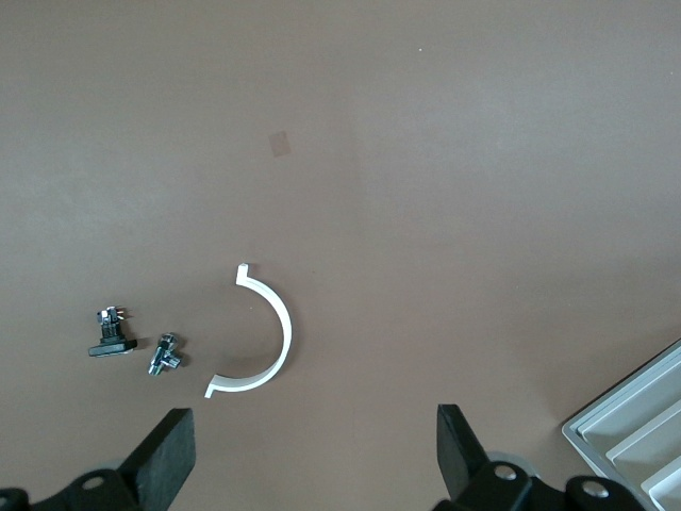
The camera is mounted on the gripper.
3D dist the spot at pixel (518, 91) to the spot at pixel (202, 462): 672 millimeters
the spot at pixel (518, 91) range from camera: 524 millimeters
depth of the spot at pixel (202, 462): 597 millimeters
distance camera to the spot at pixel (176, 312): 566 millimeters
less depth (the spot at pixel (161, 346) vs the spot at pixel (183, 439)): The spot at pixel (183, 439)
